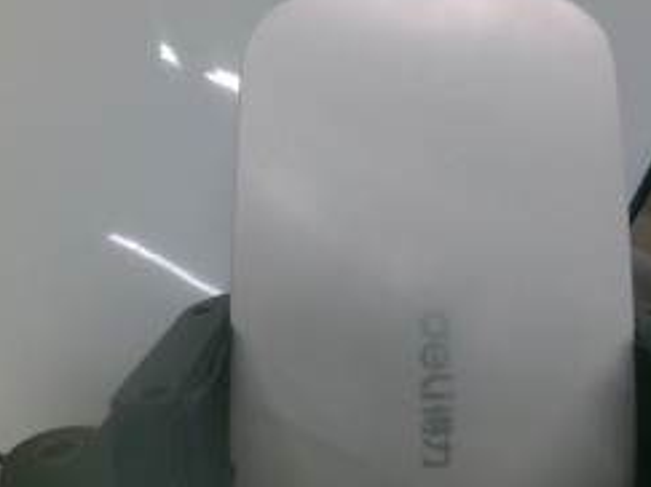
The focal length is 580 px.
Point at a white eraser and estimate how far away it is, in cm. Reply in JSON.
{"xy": [424, 309], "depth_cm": 8.4}
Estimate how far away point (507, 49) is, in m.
0.091
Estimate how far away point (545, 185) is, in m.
0.087
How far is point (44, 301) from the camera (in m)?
0.181
